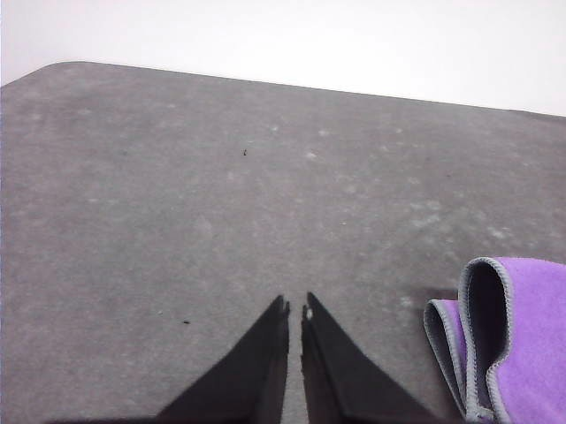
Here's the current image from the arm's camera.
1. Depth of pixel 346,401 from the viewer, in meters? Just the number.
0.073
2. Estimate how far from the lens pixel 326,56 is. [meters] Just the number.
0.678
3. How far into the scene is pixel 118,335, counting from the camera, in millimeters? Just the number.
243
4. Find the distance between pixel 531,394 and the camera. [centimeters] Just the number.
22.3
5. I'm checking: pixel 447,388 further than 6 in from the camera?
Yes.
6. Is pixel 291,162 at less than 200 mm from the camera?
No.
